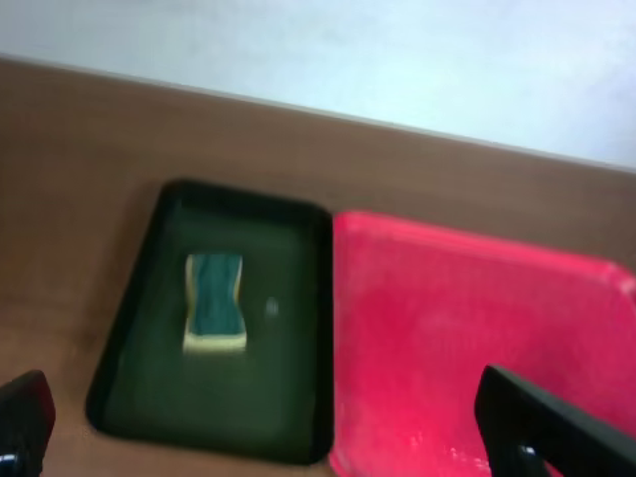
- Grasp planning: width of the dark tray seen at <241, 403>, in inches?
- 7.5 inches
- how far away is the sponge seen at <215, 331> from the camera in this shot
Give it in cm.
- 37.2 centimetres
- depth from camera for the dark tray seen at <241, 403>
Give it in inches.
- 14.4 inches
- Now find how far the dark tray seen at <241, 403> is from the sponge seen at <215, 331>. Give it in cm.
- 6.4 centimetres
